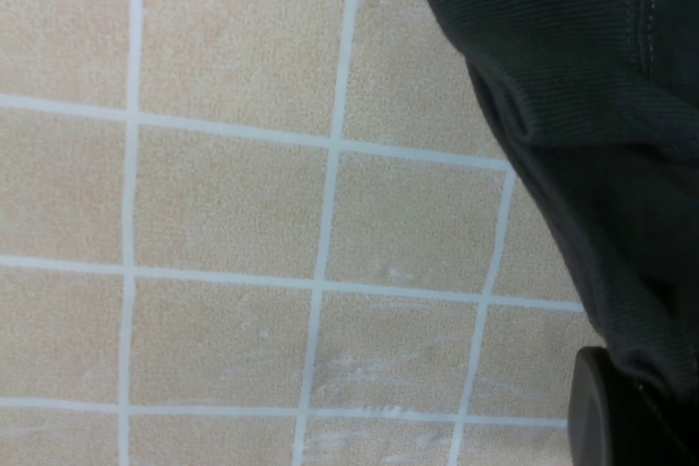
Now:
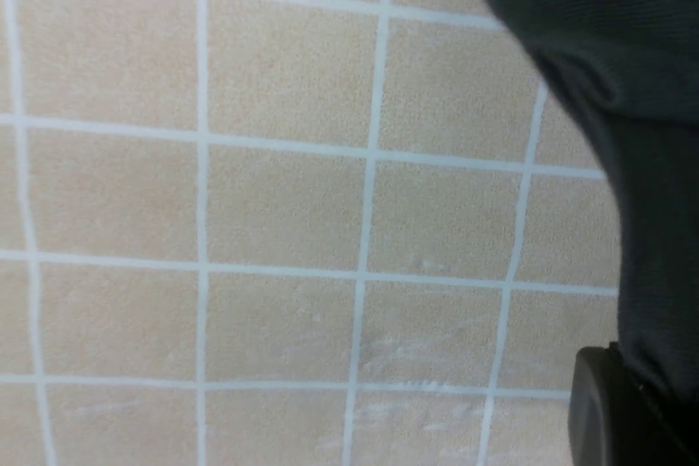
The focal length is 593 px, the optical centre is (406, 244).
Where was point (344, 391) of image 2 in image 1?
[293, 417]
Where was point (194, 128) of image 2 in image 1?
[122, 104]
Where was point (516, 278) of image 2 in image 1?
[494, 291]
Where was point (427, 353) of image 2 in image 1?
[390, 375]
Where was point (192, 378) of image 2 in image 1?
[114, 400]
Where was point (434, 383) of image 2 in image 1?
[398, 408]
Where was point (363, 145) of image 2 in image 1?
[325, 132]
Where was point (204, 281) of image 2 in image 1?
[130, 287]
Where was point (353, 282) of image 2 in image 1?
[309, 292]
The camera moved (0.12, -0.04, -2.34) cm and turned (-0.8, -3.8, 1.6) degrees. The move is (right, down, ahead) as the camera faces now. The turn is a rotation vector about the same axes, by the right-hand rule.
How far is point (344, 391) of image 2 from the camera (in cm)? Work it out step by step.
Match in image 1: (293, 417)
Lens distortion: small
Without the rotation = (293, 417) rotated by (0.8, 3.8, -1.6) degrees = (338, 409)
Parallax in y = 409 - 391 = 18 px
Pixels from centre = 409 - 244 = 165 px
Depth = (focal length * move down - pixels from centre * move ahead) / parallax = (593 * (-0.04) - 165 * (-2.34)) / 18 = (-23.72 - (-386.1)) / 18 = 362.38 / 18 = 20.1 cm
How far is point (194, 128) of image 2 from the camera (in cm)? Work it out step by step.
Match in image 1: (122, 104)
Lens distortion: small
Without the rotation = (122, 104) rotated by (0.8, 3.8, -1.6) degrees = (164, 107)
Parallax in x = 164 - 194 = -30 px
Pixels from centre = 164 - 406 = -242 px
Depth = (focal length * move right - pixels from centre * move ahead) / parallax = (593 * 0.12 - (-242) * (-2.34)) / (-30) = (71.16 - 566.28) / (-30) = -495.12 / (-30) = 16.5 cm
